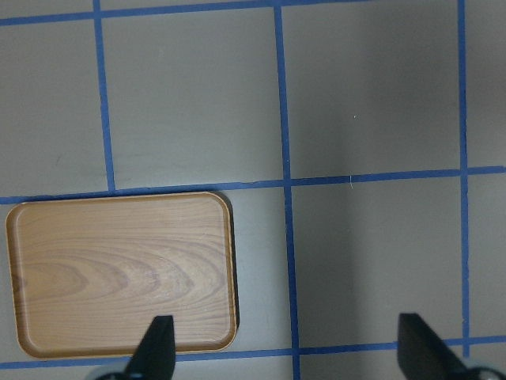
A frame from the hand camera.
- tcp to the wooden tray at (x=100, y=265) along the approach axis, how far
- 34.6 centimetres
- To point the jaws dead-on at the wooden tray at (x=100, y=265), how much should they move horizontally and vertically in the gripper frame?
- 22.9 centimetres to the left, 8.4 centimetres down
